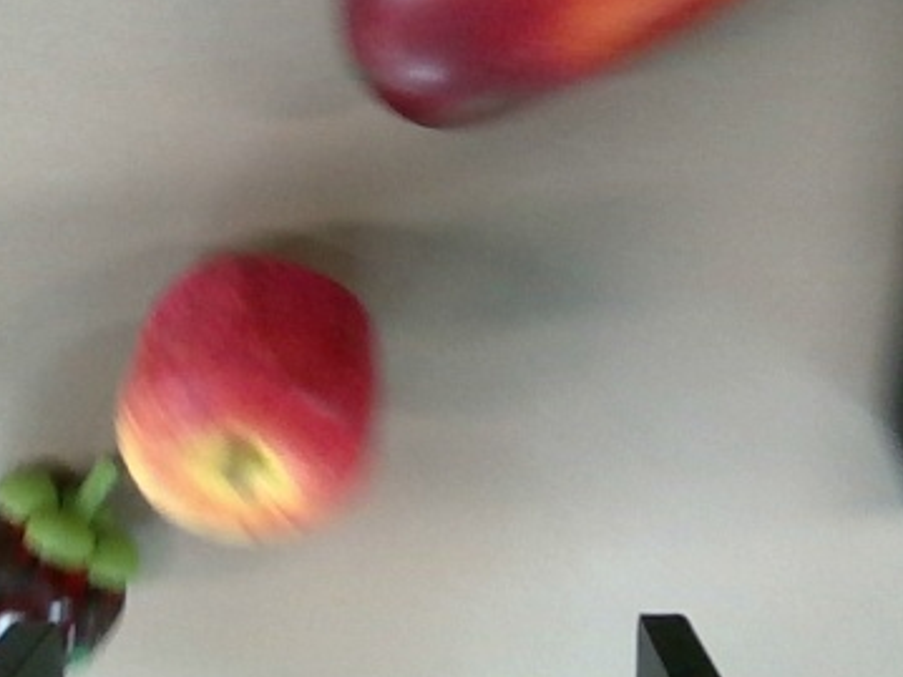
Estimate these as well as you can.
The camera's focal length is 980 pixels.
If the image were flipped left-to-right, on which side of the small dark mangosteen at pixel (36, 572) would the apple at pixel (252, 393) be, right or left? Left.
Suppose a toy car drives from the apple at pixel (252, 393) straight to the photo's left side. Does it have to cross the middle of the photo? No.
